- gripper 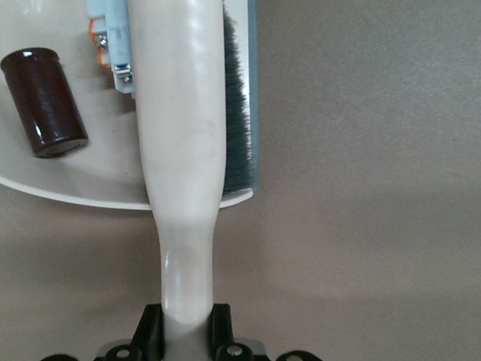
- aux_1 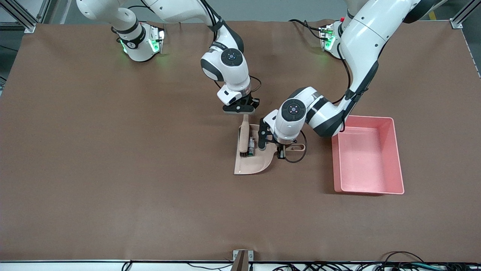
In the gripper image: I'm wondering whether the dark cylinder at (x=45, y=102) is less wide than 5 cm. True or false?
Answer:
True.
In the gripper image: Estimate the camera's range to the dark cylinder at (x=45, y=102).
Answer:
17.7 cm.
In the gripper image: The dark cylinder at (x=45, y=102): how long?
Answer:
5.4 cm.
